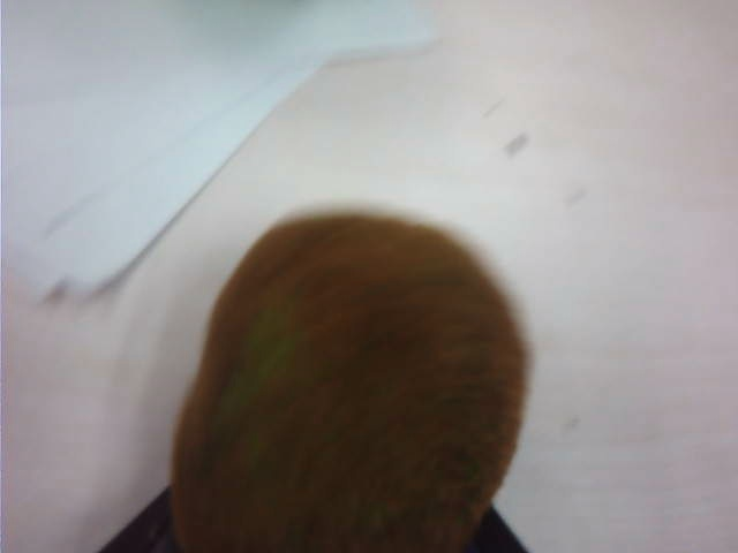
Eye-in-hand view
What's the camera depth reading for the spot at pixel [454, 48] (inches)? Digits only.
7.3
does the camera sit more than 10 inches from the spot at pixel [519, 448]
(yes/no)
No
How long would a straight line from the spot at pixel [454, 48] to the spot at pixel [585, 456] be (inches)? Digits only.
5.4
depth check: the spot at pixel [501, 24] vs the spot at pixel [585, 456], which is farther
spot at pixel [501, 24]
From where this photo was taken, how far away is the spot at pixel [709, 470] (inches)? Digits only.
5.4
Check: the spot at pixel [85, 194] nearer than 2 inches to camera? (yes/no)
No
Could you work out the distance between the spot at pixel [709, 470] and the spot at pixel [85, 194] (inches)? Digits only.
6.9
